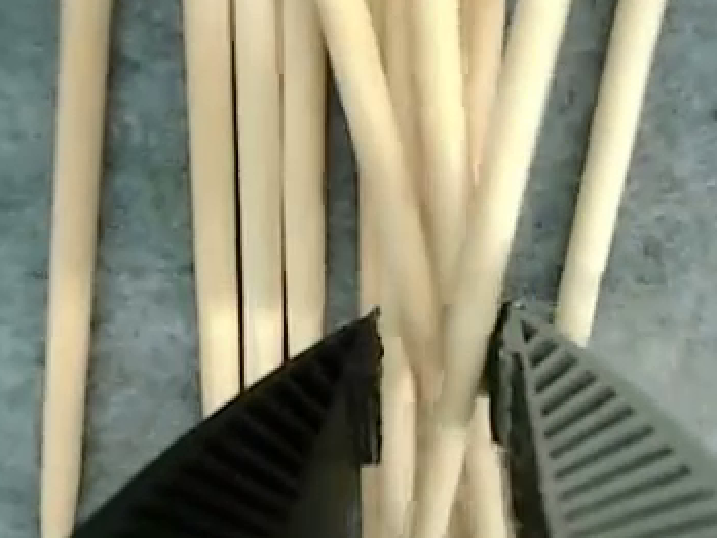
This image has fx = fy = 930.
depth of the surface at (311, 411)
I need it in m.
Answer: approximately 0.110 m
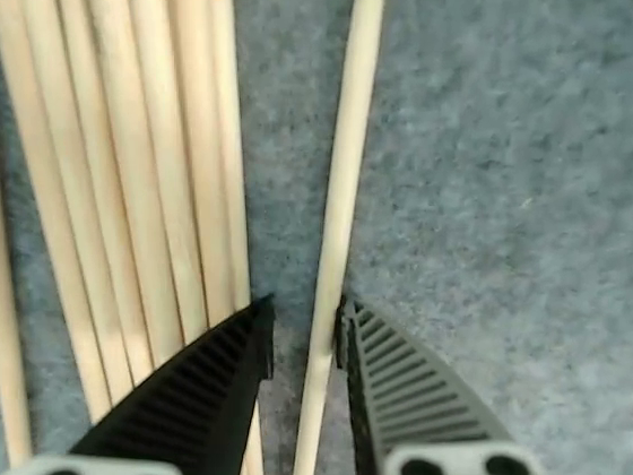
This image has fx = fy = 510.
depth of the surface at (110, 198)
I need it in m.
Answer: approximately 0.102 m
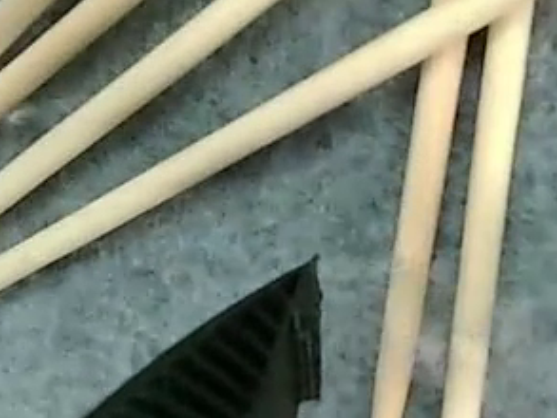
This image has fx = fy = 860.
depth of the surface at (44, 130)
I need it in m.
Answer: approximately 0.144 m
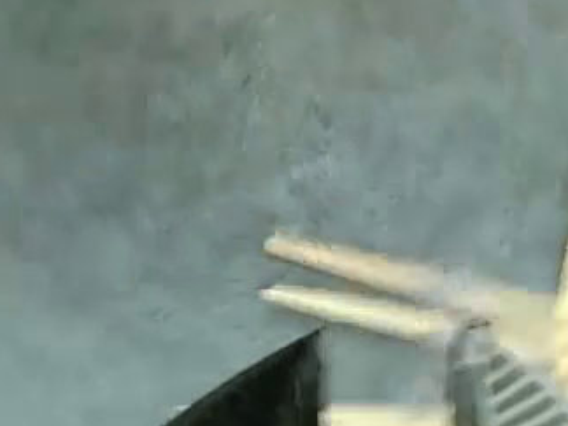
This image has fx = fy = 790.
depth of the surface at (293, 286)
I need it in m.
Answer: approximately 0.256 m
